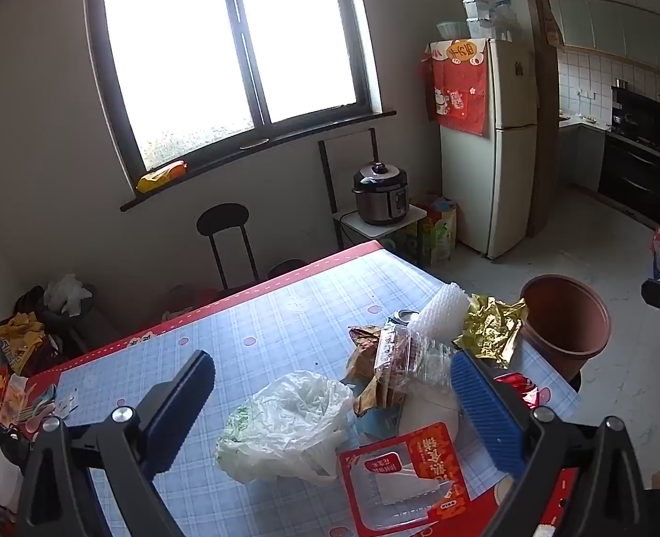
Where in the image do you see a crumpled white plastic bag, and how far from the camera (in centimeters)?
(286, 427), 35.4 centimeters

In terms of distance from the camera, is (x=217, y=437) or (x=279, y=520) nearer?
(x=279, y=520)

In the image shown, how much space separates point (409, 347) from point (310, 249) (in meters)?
1.418

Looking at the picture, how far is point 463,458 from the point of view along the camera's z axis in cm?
32.7

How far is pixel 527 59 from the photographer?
1.072 metres

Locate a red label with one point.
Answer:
[400,482]

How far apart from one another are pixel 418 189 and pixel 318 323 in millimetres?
1632

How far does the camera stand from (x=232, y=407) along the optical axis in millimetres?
472

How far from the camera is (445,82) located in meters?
1.383

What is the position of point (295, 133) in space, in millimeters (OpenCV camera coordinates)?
(-176, -684, 1386)

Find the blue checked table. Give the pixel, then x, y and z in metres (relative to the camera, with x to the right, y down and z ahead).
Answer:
(247, 319), at (-0.190, 0.117, 0.657)

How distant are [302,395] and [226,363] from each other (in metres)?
0.227

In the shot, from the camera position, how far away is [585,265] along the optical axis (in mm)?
1494

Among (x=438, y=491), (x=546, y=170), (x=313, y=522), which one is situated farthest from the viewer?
(x=546, y=170)

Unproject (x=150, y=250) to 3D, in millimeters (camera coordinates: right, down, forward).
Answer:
(-879, -92, 1254)

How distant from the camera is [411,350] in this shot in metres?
0.391

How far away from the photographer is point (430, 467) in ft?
0.913

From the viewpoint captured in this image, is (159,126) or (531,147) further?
(531,147)

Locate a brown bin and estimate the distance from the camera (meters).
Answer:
[565,324], 0.605 meters

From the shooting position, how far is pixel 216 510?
0.311 m

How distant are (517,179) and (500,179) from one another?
214 mm
